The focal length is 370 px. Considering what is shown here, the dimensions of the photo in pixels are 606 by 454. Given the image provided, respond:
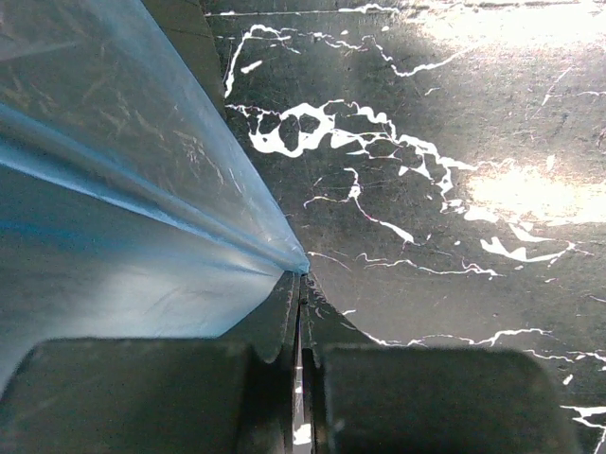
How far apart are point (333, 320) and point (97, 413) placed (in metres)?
0.068

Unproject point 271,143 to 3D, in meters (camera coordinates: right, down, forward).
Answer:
(-0.017, -0.044, 0.187)

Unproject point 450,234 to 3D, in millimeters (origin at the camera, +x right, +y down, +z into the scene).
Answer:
(73, 2, 183)

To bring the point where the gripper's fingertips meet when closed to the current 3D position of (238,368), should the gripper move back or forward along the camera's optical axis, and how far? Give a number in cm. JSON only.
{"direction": "back", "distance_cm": 11.2}

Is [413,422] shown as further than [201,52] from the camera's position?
No

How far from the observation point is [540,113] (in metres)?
0.153

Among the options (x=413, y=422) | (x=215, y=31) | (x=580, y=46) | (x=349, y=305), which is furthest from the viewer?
(x=349, y=305)

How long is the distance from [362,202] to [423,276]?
5.2 cm

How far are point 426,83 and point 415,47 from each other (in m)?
0.016

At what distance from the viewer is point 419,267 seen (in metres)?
0.195

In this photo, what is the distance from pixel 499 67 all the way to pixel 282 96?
94 millimetres

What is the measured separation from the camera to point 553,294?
18.3cm

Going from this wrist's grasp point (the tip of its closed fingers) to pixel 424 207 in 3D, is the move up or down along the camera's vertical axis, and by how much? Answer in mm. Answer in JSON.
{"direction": "up", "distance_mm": 31}

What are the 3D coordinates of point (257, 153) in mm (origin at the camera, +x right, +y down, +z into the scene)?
(-25, -40, 192)

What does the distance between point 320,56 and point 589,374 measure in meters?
0.215

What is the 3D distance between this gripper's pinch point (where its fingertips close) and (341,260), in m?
0.060

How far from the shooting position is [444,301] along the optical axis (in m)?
0.199

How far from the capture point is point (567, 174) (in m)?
0.160

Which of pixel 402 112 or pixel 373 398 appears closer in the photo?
pixel 373 398

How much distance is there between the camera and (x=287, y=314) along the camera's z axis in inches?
3.77

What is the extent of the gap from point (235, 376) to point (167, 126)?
0.194 meters

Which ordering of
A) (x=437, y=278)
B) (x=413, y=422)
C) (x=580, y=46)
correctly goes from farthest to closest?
1. (x=437, y=278)
2. (x=580, y=46)
3. (x=413, y=422)

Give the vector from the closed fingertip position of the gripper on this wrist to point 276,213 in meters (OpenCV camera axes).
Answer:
(-0.014, -0.029, 0.058)

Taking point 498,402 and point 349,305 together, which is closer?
point 498,402

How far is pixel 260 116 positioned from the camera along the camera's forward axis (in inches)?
7.21

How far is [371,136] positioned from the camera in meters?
0.174

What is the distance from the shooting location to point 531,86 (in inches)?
5.90
